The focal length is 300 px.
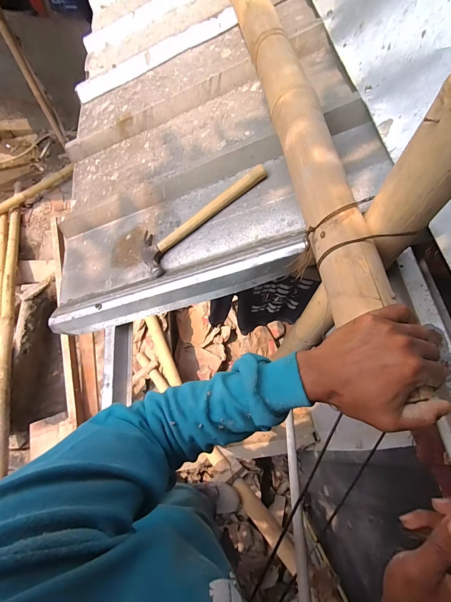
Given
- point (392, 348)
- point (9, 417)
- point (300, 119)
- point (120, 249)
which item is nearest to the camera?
point (392, 348)

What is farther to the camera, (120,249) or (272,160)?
(120,249)

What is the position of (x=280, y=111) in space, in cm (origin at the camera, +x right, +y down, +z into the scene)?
(8.3, -28.7, 44.8)

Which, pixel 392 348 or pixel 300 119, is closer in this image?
pixel 392 348

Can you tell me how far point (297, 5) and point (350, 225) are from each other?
700 mm

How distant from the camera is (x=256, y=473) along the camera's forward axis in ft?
8.372

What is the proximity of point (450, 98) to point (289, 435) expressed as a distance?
0.859m

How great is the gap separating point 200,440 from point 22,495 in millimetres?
171

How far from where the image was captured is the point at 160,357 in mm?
2166

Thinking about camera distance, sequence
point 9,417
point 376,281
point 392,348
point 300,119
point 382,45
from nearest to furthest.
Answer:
point 392,348 → point 376,281 → point 300,119 → point 382,45 → point 9,417

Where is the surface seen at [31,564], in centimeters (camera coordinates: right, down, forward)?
(-9.1, 12.4, 14.0)

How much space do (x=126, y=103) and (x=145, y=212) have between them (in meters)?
0.395

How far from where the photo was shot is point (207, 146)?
66.8cm

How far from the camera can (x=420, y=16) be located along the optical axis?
18.21 inches

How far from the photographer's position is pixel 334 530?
85.03 inches

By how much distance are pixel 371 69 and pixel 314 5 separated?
26.3 centimetres

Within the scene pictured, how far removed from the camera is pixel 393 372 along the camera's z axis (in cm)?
26.2

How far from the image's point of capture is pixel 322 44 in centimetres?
62.1

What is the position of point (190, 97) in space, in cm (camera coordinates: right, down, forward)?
(-8.4, -48.8, 71.0)

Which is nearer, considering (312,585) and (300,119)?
(300,119)

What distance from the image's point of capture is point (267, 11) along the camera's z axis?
1.701 ft

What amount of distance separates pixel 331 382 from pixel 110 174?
2.453 feet

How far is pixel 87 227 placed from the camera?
731 millimetres
